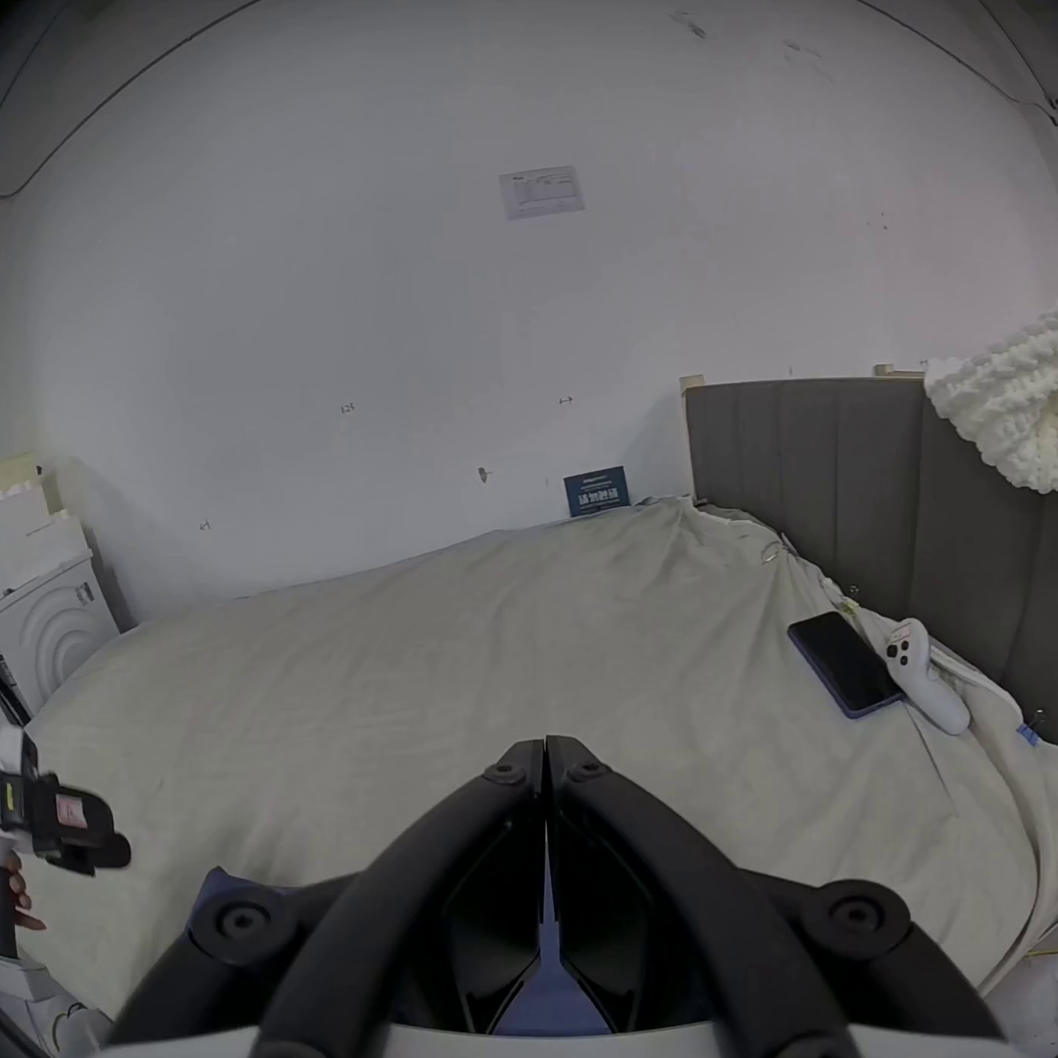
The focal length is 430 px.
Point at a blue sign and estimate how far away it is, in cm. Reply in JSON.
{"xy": [590, 490], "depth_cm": 123.4}
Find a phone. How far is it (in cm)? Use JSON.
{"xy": [855, 673], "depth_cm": 38.8}
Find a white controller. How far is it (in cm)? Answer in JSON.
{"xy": [906, 653], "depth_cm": 33.3}
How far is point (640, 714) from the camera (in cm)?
43.8
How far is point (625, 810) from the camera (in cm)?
7.0
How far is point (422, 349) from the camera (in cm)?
106.4
